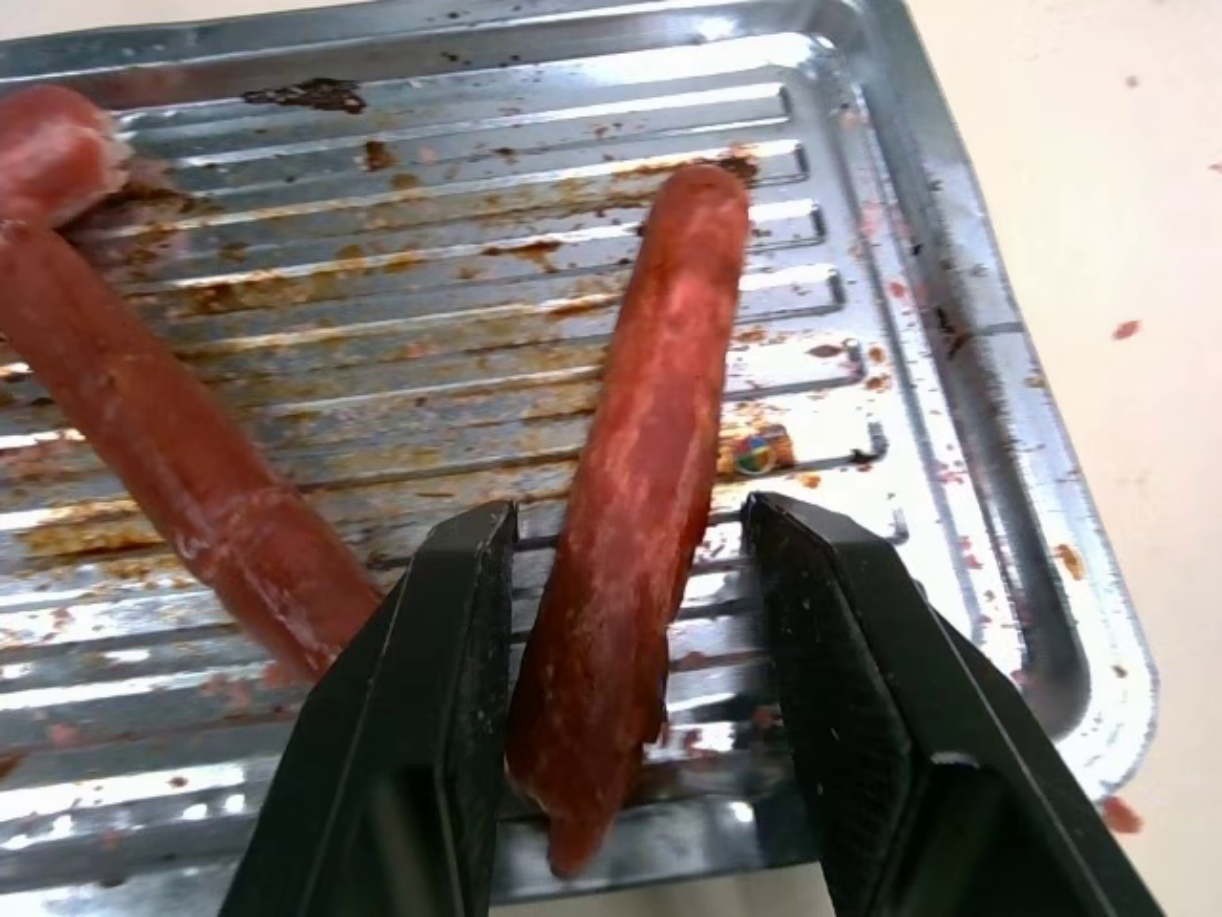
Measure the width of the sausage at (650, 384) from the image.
1.7 centimeters.
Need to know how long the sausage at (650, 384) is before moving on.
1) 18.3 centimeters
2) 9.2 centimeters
2
